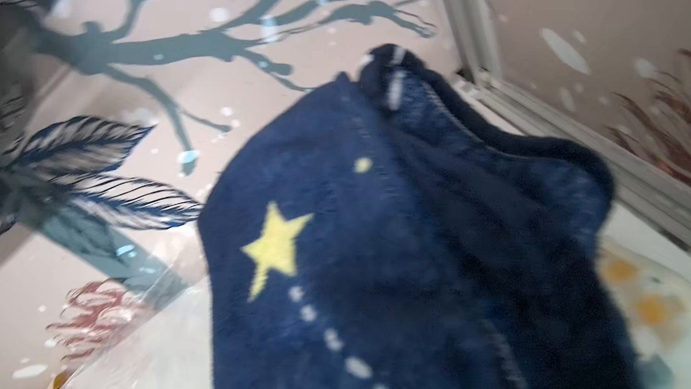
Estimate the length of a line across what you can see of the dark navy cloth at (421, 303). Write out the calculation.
Actual span ~ 23.3 cm
Endpoints: (213, 341), (595, 272)
Span in pixels = sqrt((595 - 213)**2 + (341 - 272)**2) = 388 px
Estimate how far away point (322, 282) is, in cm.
21.9
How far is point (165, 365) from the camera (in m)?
0.546
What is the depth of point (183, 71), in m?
0.472
